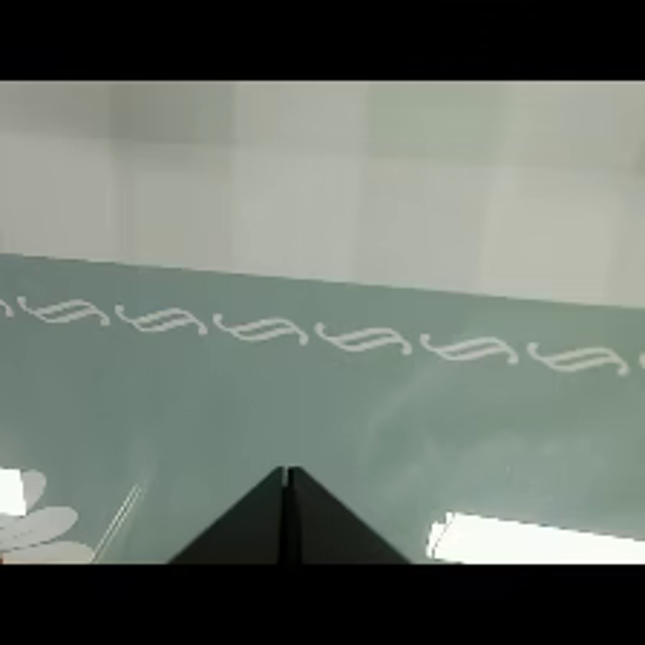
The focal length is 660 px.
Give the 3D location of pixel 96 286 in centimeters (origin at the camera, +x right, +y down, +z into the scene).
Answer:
(-6.9, -2.7, 24.8)

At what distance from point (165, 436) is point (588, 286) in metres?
0.168

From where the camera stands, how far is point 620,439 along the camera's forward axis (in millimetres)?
247

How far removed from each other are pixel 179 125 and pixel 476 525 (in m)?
0.190

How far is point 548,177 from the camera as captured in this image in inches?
8.52

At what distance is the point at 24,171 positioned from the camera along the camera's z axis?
235 millimetres

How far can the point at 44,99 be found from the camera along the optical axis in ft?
0.737

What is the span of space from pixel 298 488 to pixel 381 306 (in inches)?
3.51

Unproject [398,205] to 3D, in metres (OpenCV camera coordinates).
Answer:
(0.041, -0.052, 0.225)

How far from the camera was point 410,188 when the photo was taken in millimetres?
223

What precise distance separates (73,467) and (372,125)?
7.13 inches

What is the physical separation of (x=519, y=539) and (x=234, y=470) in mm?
118

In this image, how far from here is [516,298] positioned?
0.233 meters

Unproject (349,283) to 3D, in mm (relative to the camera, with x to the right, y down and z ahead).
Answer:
(25, -27, 238)

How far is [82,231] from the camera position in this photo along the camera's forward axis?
0.790 feet

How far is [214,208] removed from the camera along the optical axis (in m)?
0.233

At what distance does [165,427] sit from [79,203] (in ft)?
0.304

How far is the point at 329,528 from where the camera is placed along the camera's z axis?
0.484ft
